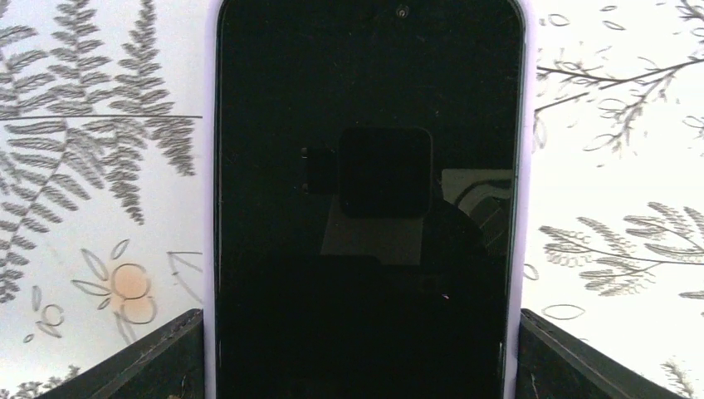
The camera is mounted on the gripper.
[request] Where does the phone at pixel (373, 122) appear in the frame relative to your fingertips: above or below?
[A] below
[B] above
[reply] [B]
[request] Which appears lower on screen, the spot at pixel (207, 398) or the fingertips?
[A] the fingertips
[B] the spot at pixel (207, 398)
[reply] [B]
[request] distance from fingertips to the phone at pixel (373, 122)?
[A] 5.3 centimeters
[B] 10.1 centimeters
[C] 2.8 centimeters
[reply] [A]
